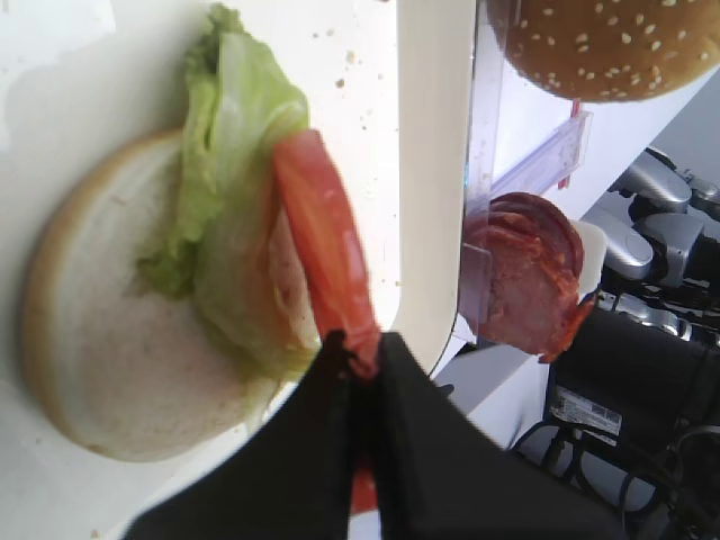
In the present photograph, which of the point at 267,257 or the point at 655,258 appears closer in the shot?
the point at 267,257

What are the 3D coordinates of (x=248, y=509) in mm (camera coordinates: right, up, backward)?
(-12, -27, -57)

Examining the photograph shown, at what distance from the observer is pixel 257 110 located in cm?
12.0

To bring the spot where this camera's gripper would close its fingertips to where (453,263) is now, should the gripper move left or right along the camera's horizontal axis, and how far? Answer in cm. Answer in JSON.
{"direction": "right", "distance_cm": 3.7}

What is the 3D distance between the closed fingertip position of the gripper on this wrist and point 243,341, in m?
0.04

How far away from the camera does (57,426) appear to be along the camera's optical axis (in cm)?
11.9

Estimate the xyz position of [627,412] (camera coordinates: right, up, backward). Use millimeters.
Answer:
(193, -123, -404)

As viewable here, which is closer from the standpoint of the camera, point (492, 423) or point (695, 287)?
point (492, 423)

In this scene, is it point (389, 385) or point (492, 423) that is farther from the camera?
point (492, 423)

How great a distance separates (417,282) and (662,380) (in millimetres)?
247

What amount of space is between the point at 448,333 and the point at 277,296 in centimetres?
12.2

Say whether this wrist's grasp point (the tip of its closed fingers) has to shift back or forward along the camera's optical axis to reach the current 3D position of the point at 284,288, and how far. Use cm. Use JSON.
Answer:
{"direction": "forward", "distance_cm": 2.0}

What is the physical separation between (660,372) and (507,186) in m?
0.20

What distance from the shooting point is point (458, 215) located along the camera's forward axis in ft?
0.69

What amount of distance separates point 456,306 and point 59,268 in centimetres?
16.6

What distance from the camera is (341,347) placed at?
0.11 meters

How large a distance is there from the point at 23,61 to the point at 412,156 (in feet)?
0.43

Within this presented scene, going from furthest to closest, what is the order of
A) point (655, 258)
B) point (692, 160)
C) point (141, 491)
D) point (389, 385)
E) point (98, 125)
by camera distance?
1. point (692, 160)
2. point (655, 258)
3. point (141, 491)
4. point (98, 125)
5. point (389, 385)

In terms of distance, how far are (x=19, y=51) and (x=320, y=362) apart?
0.254 feet

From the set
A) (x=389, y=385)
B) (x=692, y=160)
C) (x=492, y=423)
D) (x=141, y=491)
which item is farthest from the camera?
(x=692, y=160)

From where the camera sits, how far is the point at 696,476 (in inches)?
15.17

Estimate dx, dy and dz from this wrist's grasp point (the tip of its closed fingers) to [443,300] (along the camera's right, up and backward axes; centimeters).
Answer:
(3.4, 0.3, -11.6)

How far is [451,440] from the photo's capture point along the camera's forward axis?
0.07 meters

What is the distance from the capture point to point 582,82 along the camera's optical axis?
0.18 m

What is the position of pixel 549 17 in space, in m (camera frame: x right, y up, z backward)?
(0.058, 0.070, -0.171)

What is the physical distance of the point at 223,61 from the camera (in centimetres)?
11.6

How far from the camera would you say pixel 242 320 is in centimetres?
13.4
